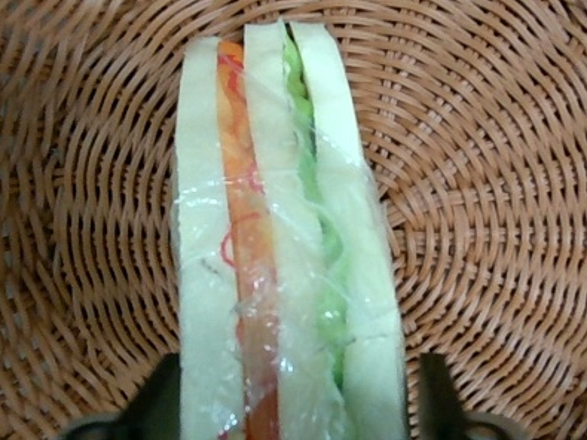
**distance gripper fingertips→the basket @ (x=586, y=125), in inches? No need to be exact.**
5in

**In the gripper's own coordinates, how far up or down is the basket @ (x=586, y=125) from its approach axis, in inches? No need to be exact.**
3in up

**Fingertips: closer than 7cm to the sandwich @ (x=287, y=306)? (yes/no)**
yes

